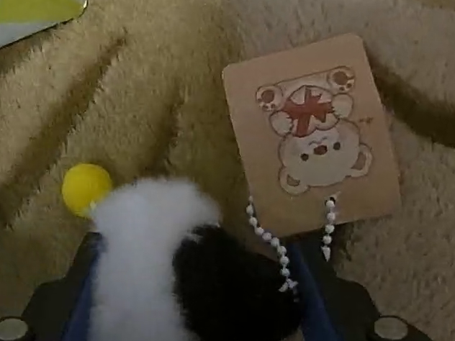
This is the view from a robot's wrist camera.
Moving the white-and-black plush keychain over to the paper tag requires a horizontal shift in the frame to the right.
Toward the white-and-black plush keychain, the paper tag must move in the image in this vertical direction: down.
